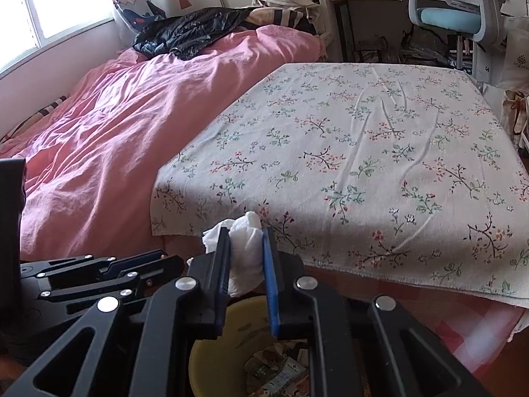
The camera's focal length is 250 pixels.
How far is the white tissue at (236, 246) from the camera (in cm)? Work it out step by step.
Physical size ≈ 4.1 cm
Opposite edges: (227, 219), (252, 290)
Size in pixels = √((252 − 227)² + (290 − 219)²) = 75 px
Depth = focal length × physical size ÷ size in pixels = 250 × 4.1 ÷ 75 = 13.7 cm
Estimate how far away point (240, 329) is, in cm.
35.4
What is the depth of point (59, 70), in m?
1.124
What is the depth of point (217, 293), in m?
0.078
